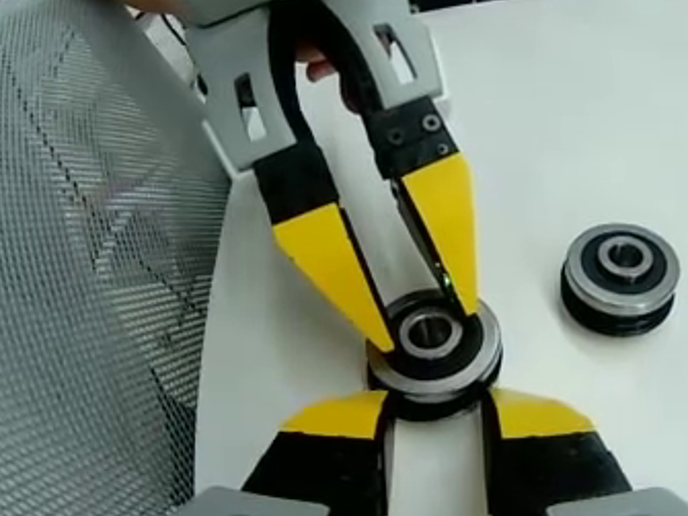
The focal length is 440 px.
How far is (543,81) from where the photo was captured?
290 mm

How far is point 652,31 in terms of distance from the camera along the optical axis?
1.093 feet

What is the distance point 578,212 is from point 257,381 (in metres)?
0.156

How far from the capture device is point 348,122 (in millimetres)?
310

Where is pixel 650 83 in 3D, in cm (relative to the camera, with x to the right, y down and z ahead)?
(23.1, -12.8, 25.1)

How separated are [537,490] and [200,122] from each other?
1.001ft

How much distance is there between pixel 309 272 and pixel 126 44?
0.236 m

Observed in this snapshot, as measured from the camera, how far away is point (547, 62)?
12.42 inches

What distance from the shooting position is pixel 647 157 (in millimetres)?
190

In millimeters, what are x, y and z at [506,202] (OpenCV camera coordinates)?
(78, -26, 197)

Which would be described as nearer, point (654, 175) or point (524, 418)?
point (524, 418)

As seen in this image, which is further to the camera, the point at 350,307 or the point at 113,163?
the point at 113,163

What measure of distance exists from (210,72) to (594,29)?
430 mm

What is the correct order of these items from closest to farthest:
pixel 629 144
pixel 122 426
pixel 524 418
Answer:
pixel 524 418, pixel 122 426, pixel 629 144

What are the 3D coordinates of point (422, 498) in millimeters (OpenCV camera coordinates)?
(19, 71, 112)

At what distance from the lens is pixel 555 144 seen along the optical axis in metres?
0.222

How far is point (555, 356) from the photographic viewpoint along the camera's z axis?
5.18 inches

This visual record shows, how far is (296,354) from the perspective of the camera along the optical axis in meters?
0.165

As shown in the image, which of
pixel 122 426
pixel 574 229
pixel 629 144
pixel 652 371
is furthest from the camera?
pixel 629 144

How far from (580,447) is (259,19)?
16.3 centimetres

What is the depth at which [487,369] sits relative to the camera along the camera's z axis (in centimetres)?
12.2

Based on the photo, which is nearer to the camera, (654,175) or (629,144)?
(654,175)

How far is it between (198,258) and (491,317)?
16.4cm
